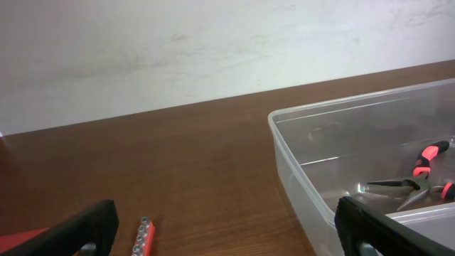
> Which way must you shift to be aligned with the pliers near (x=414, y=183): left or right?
Right, that's it.
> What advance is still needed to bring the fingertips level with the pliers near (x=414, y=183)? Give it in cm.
Roughly 15.4 cm ahead of the tips.
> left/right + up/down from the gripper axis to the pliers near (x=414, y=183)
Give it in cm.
It's 23.1 cm to the right and 11.4 cm down.
